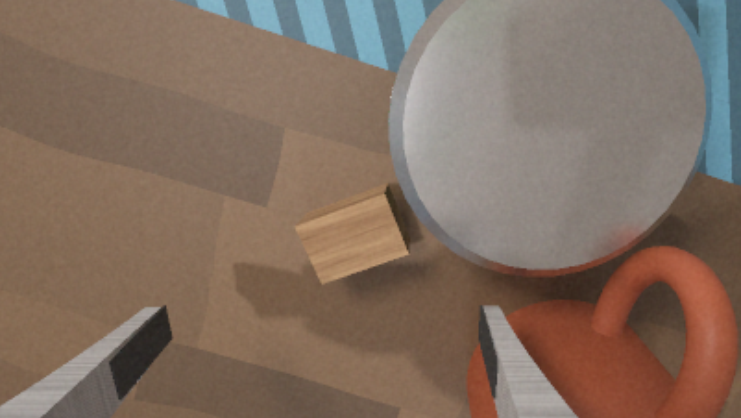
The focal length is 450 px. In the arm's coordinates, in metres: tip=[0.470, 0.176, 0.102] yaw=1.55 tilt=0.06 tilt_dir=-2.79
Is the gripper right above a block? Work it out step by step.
Block: pixel (353, 233)
Going straight down, the gripper lands at: (344, 272)
Error right in the picture ≈ 0.007 m
Error up in the picture ≈ 0.021 m
Picture right, in the arm's axes = (cos(yaw), sin(yaw)) = (cos(1.55), sin(1.55)) = (0.021, 1.000)
Picture up, in the arm's axes = (-sin(yaw), cos(yaw)) = (-1.000, 0.021)
Move = error right × picture right + error up × picture up = 0.007 × (0.021, 1.000) + 0.021 × (-1.000, 0.021) = (-0.021, 0.007) m
Goal = tip + move = (0.470, 0.176) + (-0.021, 0.007) = (0.449, 0.183) m
Distance to move = √((-0.021)² + 0.007²) = 0.022 m
Lined up (within 0.02 m)? 0.022 ≥ 0.02, so no
